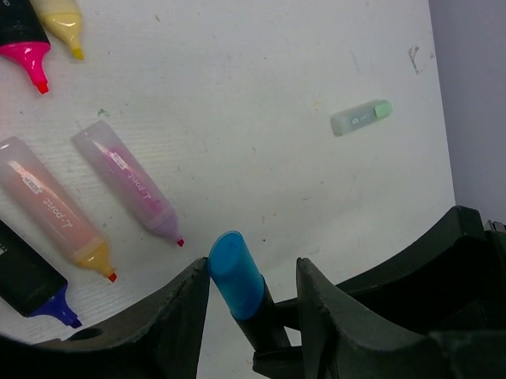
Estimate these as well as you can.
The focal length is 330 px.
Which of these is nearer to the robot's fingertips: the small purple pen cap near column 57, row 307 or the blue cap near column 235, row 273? the blue cap
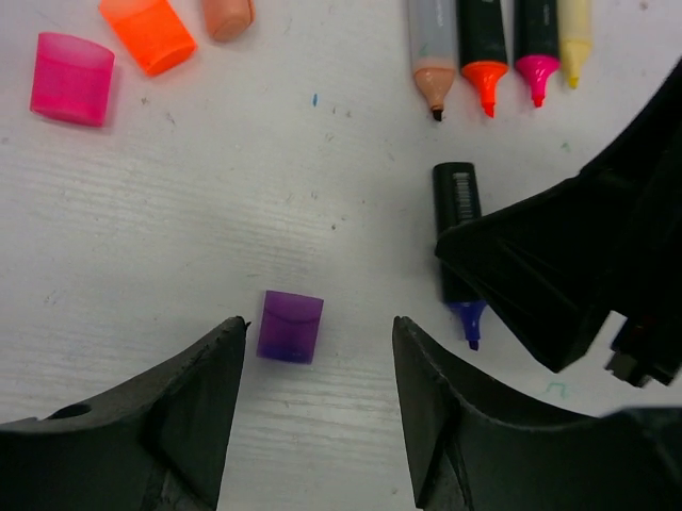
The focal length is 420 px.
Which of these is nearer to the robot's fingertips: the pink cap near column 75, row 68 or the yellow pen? the pink cap
